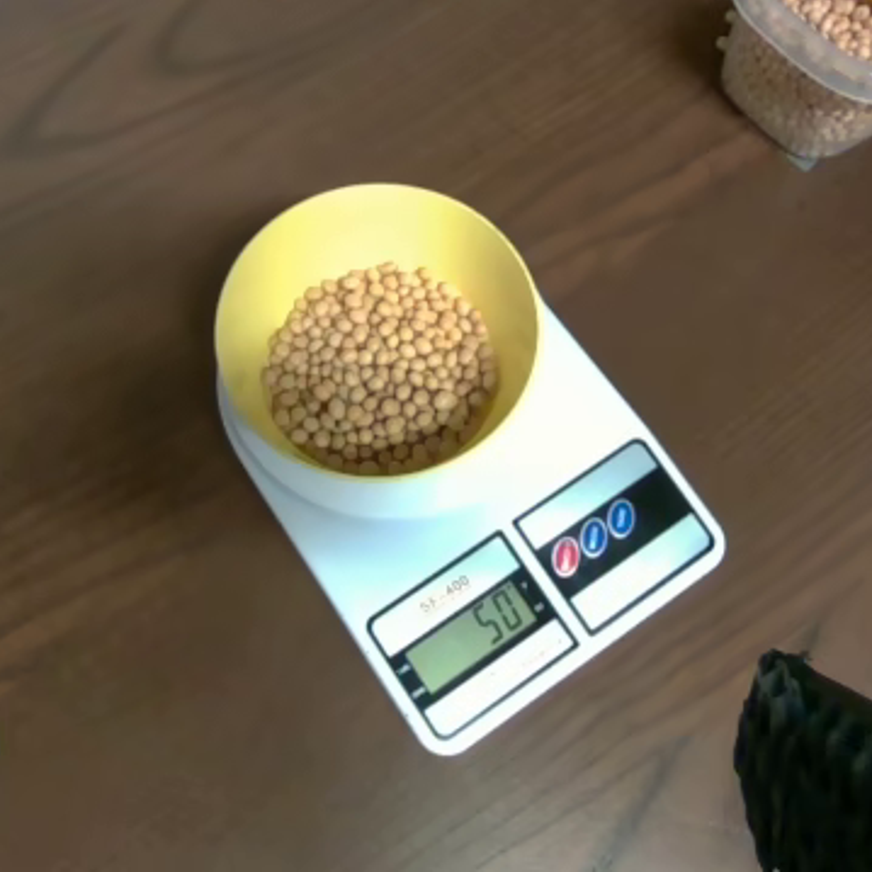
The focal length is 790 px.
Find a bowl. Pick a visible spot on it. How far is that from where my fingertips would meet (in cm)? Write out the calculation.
Where the fingertips would meet: pixel (358, 714), depth ≈ 9.5 cm
Bowl: pixel (363, 227), depth ≈ 32.3 cm
Forward = object depth - fingertip depth = 32.3 - 9.5 = 22.8 cm
Right of the fingertips ≈ 0.0 cm
Down from the fingertips ≈ -11.9 cm
Straight-line distance = √(forward² + right² + down²) = √(22.8² + 0.0² + (-11.9)²) = 25.7 cm
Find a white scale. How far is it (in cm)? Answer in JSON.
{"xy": [487, 593], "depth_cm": 32.0}
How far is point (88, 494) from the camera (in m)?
0.358
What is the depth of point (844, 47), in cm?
36.2
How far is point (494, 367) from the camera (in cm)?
31.9
